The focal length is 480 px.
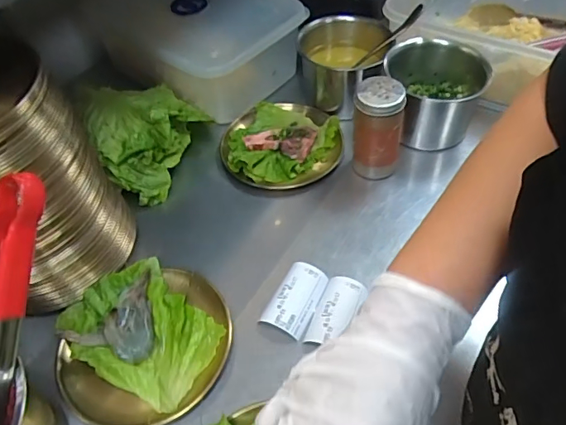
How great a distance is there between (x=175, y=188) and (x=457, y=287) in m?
0.451

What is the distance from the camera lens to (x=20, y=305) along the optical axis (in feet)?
1.167

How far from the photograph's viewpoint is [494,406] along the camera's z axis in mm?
248

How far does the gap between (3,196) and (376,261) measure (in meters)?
0.369

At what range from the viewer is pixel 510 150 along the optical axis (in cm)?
32.1

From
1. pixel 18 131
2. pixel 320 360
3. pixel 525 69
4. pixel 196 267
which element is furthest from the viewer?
pixel 525 69

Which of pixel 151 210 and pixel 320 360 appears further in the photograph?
pixel 151 210

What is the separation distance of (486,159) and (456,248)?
2.92 inches

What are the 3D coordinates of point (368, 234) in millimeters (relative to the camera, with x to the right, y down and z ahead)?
(103, 26, 576)

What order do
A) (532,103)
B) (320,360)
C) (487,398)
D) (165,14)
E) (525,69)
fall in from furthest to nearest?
(165,14) > (525,69) > (532,103) > (320,360) > (487,398)

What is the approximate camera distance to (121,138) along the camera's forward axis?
637mm

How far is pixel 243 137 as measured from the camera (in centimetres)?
68.7

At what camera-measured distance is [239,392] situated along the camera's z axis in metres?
0.464

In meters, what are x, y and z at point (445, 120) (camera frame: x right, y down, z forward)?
(0.209, -0.118, 0.607)

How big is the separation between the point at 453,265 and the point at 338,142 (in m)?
0.400

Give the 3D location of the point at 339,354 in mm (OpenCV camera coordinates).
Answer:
(34, 84, 288)

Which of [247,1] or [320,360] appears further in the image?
[247,1]

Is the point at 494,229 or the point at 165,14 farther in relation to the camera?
the point at 165,14

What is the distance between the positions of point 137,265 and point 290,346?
0.190m

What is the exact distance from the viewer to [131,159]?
0.626 m

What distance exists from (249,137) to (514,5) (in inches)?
18.47

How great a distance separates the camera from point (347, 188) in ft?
2.048

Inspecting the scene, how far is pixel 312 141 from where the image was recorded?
0.670 metres
